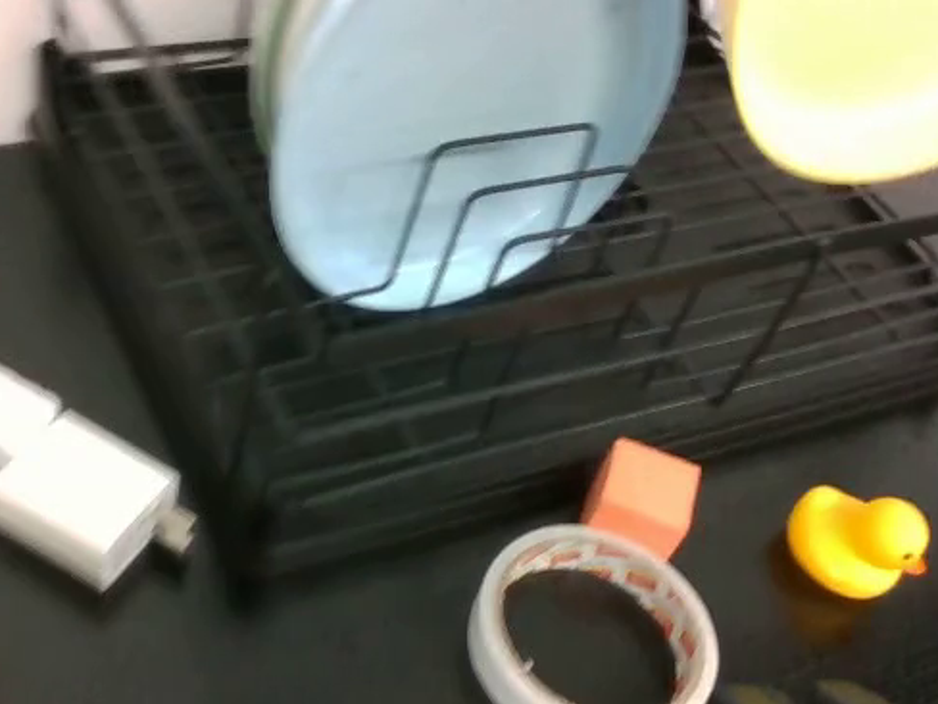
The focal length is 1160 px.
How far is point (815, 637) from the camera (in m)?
0.49
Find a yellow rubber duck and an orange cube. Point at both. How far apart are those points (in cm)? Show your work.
Yellow rubber duck: at (850, 543), depth ≈ 49.6 cm
Orange cube: at (641, 501), depth ≈ 47.7 cm
Difference in the image plane ≈ 9.5 cm
Depth difference = 49.6 - 47.7 = 1.9 cm
Straight-line distance = √(difference in the image plane² + depth difference²) = √(9.5² + 1.9²) = 9.7 cm
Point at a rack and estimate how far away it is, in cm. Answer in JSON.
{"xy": [739, 306], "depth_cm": 61.3}
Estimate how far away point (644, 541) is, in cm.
47.9
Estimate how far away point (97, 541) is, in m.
0.44
